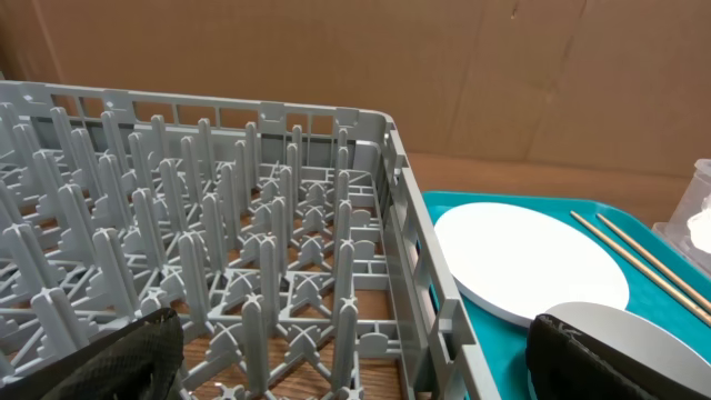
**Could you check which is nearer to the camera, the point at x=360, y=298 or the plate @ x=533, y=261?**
The point at x=360, y=298

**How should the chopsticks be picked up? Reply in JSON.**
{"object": "chopsticks", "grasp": "pinch across the thin sticks near the middle", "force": "gentle", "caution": "they may roll or separate"}

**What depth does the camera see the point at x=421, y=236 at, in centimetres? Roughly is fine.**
25 centimetres

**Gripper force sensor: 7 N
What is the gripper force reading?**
The gripper force reading is 7 N.

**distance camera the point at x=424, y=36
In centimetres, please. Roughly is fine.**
52 centimetres

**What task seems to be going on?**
The robot seems to be moving tableware between a tray and a dish rack.

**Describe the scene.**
A grey plastic rack with rows of upright pegs stands on a wooden surface. To its right is a teal tray holding a white plate, another round white dish and a pair of chopsticks. A clear container is partly visible at the right edge, and a brown panel stands behind everything.

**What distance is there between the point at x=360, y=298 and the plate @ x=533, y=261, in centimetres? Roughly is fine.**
20 centimetres

